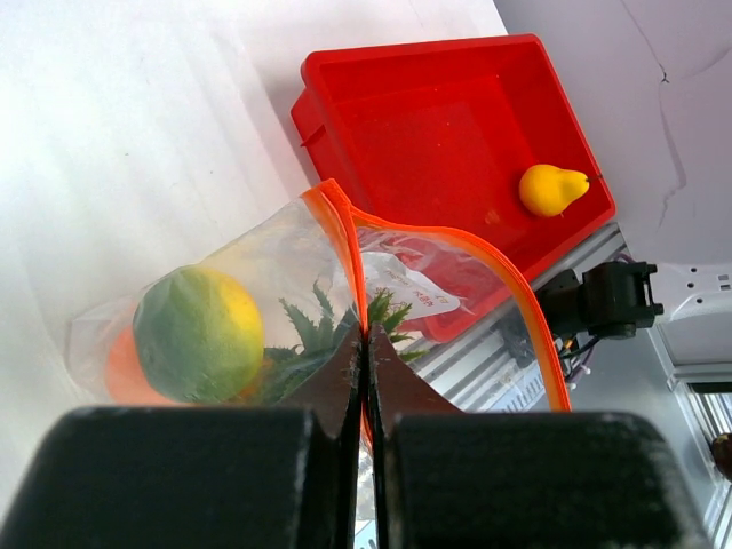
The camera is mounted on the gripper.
deeper of pixel x=402, y=48 and pixel x=551, y=296 - Pixel x=551, y=296.
pixel x=686, y=439 z-depth - 30.5 in.
pixel x=682, y=384 observed depth - 31.8 in.
closer to camera (pixel x=714, y=302 vs pixel x=154, y=270) - Pixel x=154, y=270.
camera range to pixel x=532, y=407 - 22.3 in.
real distance pixel x=714, y=302 to pixel x=532, y=407 - 9.2 in.
